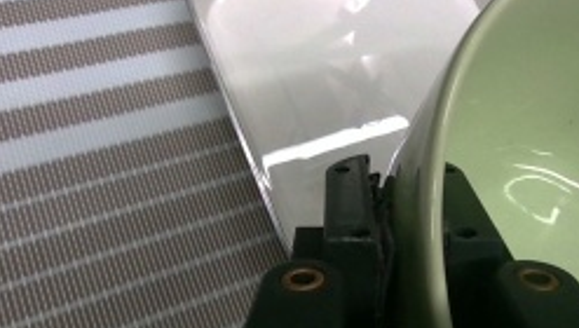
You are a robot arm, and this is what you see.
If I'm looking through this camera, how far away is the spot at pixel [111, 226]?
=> 17.2 cm
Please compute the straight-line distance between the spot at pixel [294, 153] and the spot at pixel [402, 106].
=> 5.4 cm
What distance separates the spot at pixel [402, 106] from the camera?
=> 21.4 cm
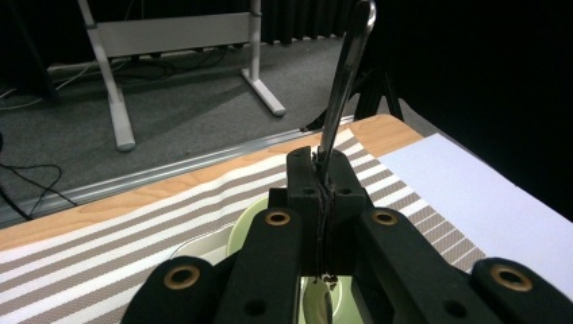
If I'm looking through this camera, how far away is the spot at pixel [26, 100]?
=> 140.9 cm
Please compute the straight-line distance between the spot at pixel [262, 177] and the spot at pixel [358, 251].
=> 26.9 cm
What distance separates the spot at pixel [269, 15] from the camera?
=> 200.0 cm
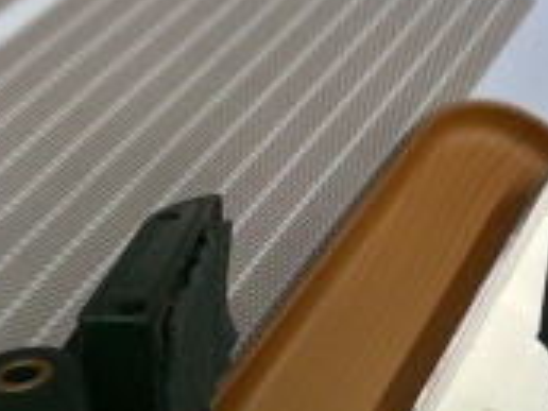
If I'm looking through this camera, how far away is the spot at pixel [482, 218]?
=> 24.7 cm
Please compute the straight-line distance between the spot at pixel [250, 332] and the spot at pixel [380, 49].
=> 13.2 cm
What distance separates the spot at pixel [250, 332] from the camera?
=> 22.0 cm
